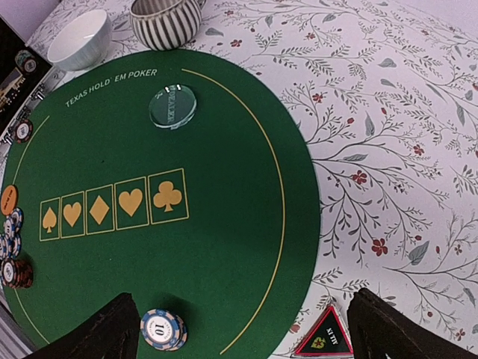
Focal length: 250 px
**From the fingertips, how far forward (along the gripper axis) is the red-black triangle seen at 326,340? [cm] No need to be exact. Tell me briefly.**
Roughly 5 centimetres ahead of the tips.

**Where is the red-black triangle seen at 326,340 left-right relative to the gripper fingers, and how far? [cm] No need to be exact. Tell me briefly.**
8 centimetres to the right to line up with the red-black triangle seen at 326,340.

**How much higher or lower than the tool line is the red-black triangle seen at 326,340, as seen by the wrist camera? [cm] No need to be exact. Tell me briefly.**
About 14 centimetres down.

